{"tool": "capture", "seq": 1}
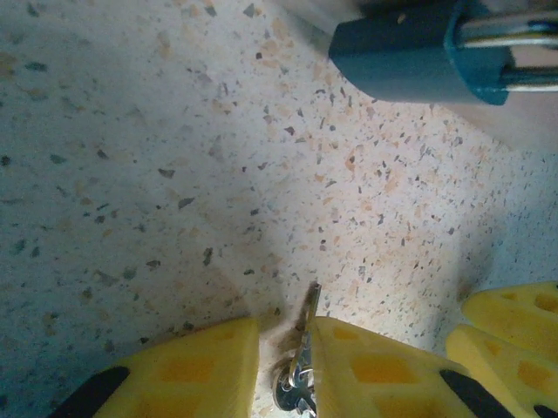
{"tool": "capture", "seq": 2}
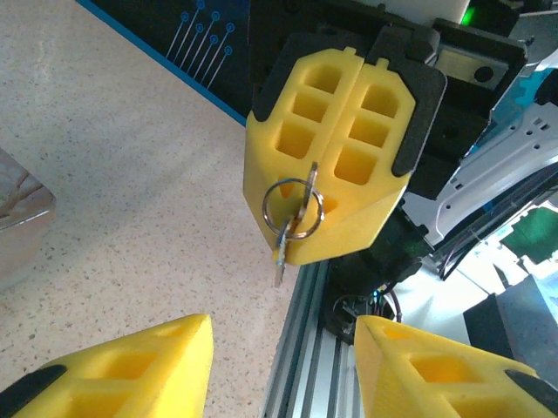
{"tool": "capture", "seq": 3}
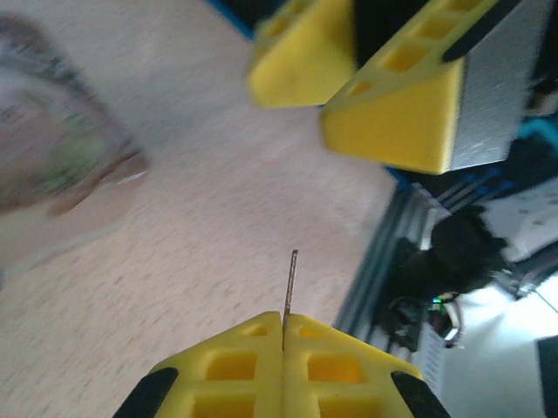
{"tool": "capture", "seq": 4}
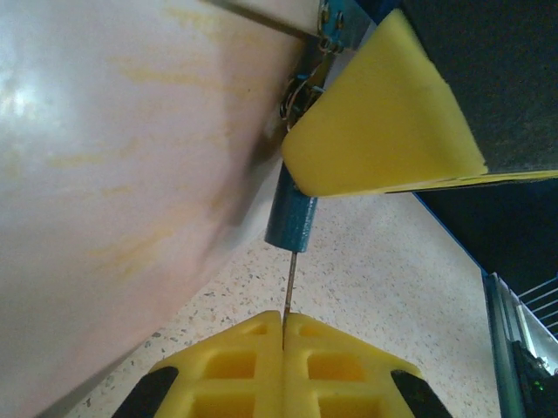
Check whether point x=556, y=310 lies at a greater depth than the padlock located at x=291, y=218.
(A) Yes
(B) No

A

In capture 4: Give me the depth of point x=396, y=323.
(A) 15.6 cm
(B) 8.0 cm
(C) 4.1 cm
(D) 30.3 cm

D

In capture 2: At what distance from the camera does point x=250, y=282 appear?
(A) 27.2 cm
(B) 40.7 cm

B

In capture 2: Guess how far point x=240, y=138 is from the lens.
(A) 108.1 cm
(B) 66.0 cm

B

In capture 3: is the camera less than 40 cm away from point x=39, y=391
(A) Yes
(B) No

A

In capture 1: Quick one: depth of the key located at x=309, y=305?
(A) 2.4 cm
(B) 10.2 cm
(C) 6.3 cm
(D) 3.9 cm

B

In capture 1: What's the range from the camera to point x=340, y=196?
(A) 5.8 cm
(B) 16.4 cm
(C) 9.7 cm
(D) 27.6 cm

C

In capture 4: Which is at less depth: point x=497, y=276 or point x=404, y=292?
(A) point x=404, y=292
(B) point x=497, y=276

A

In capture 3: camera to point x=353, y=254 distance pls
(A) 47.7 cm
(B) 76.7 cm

A

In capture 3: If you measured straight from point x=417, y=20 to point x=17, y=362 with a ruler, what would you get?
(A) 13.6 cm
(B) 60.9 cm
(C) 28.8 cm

C

